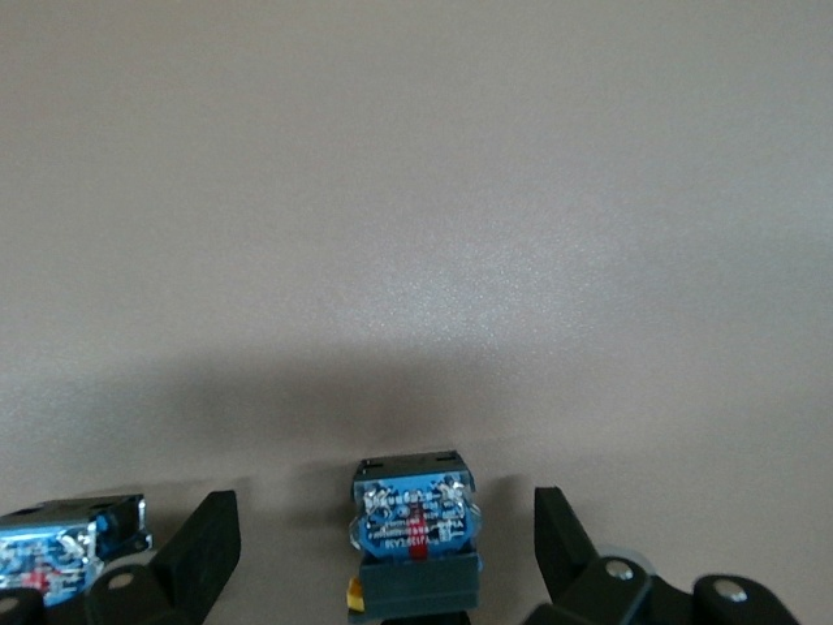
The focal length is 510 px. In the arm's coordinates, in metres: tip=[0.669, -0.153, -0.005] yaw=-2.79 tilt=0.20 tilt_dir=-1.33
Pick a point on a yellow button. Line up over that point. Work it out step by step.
Yellow button: at (355, 595)
Going straight down, the gripper lands at: (386, 497)
Gap right in the picture ≈ -0.008 m
Gap up in the picture ≈ -0.023 m
Picture right, in the arm's axes = (cos(yaw), sin(yaw)) = (cos(-2.79), sin(-2.79)) = (-0.939, -0.344)
Picture up, in the arm's axes = (-sin(yaw), cos(yaw)) = (0.344, -0.939)
Move = gap right × picture right + gap up × picture up = -0.008 × (-0.939, -0.344) + (-0.023) × (0.344, -0.939) = (0.000, 0.024) m
Target = tip + move = (0.669, -0.153) + (0.000, 0.024) = (0.669, -0.129) m
Distance to move = √(0.000² + 0.024²) = 0.024 m
Lined up already (within 0.02 m)? 0.024 ≥ 0.02, so no
